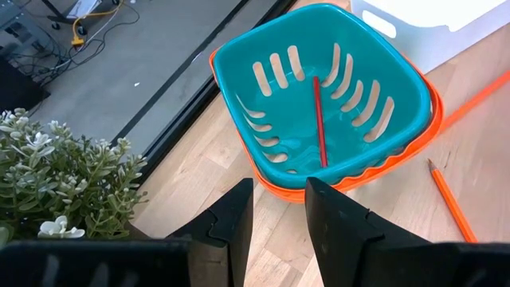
If the gripper slid straight sideways into the red pencil @ (315, 78), which side of the red pencil @ (315, 78), as the camera sees it, would not take the hit, right or left?
right

A point further along the ray from the red pencil @ (315, 78) past the orange pencil @ (454, 207) lies on which side of the orange pencil @ (454, 207), left or right?
right

If you read the image row by row starting at the top edge, which of the red pencil @ (315, 78) or the orange pencil @ (454, 207) comes up first?
the red pencil

